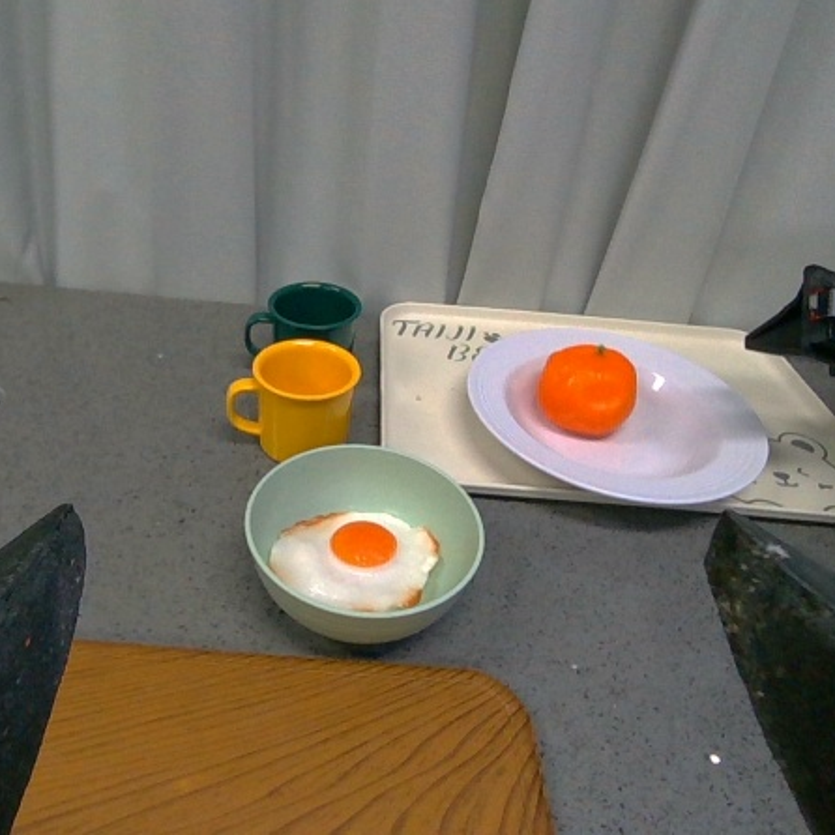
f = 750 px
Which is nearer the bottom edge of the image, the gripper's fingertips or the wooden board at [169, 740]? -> The wooden board at [169, 740]
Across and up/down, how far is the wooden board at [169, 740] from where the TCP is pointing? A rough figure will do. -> Left: 3 inches; down: 10 inches
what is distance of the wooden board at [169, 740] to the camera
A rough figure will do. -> 14 inches
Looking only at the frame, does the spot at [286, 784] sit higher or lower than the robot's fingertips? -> Lower
